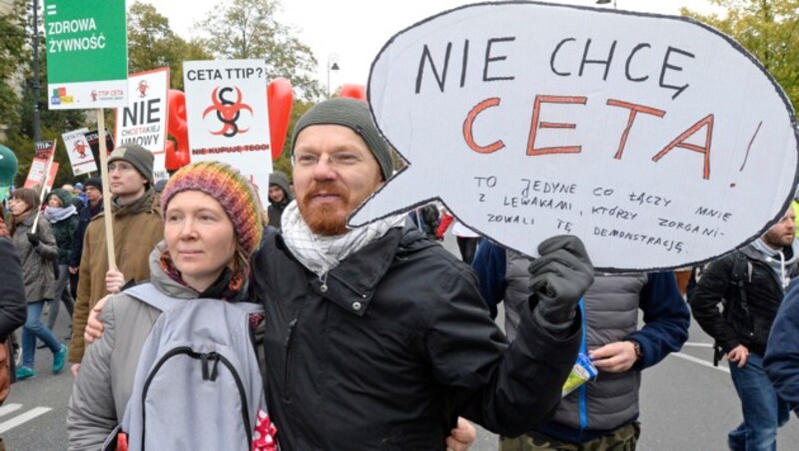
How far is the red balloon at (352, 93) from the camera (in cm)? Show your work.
Endpoints: (337, 91), (366, 96)
Actual span ≈ 30.4 cm
Apparent span = √((366 − 337)² + (96 − 91)²) = 29 px
Focal length ≈ 640 px
Distance = focal length × actual span ÷ apparent span = 640 × 30.4 ÷ 29 = 670.9 cm
